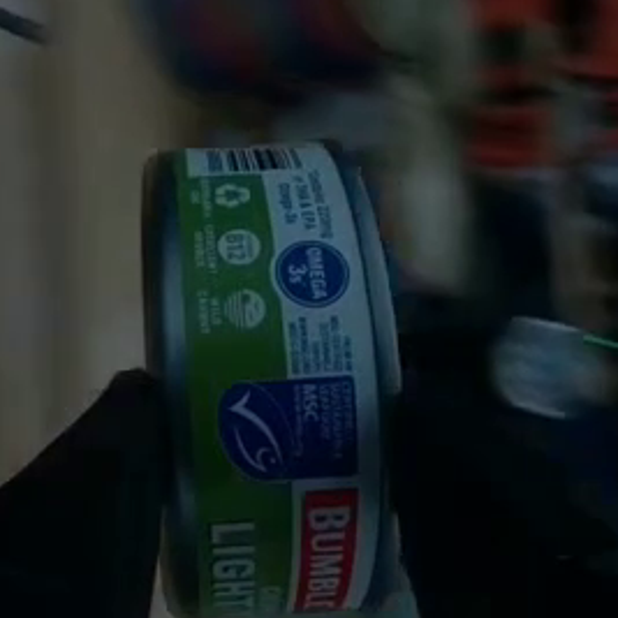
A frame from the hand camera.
the green-labelled tin at column 269, row 313 camera distance - 9.8cm
breadth of the green-labelled tin at column 269, row 313 - 3.0cm
